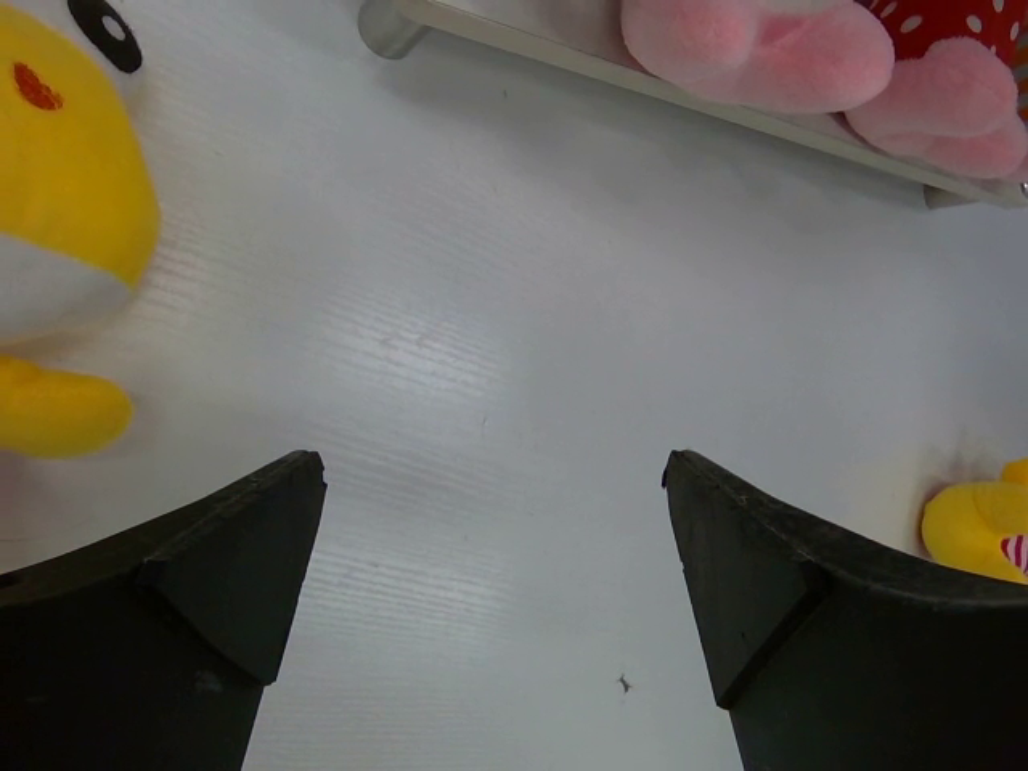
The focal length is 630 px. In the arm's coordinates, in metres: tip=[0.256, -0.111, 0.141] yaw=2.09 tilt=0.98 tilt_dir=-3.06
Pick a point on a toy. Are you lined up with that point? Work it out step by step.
Toy: pixel (81, 212)
Where the gripper would land, going straight down: (335, 424)
Gap right in the image ≈ -0.084 m
Gap up in the image ≈ 0.063 m
Image right, in the arm's axes = (cos(yaw), sin(yaw)) = (cos(2.09), sin(2.09)) = (-0.496, 0.868)
Image up, in the arm's axes = (-sin(yaw), cos(yaw)) = (-0.868, -0.496)
Move = gap right × image right + gap up × image up = -0.084 × (-0.496, 0.868) + 0.063 × (-0.868, -0.496) = (-0.013, -0.104) m
Goal = tip + move = (0.256, -0.111) + (-0.013, -0.104) = (0.243, -0.215) m
Length of the move = √((-0.013)² + (-0.104)²) = 0.105 m
Lined up (within 0.02 m)? 0.105 ≥ 0.02, so no
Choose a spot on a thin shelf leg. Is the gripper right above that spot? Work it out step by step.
Thin shelf leg: pixel (391, 32)
Where the gripper would land, going straight down: (335, 424)
Gap right in the image ≈ 0.017 m
Gap up in the image ≈ 0.155 m
Image right, in the arm's axes = (cos(yaw), sin(yaw)) = (cos(2.09), sin(2.09)) = (-0.496, 0.868)
Image up, in the arm's axes = (-sin(yaw), cos(yaw)) = (-0.868, -0.496)
Move = gap right × image right + gap up × image up = 0.017 × (-0.496, 0.868) + 0.155 × (-0.868, -0.496) = (-0.143, -0.062) m
Goal = tip + move = (0.256, -0.111) + (-0.143, -0.062) = (0.113, -0.173) m
Length of the move = √((-0.143)² + (-0.062)²) = 0.156 m
Lined up (within 0.02 m)? 0.156 ≥ 0.02, so no
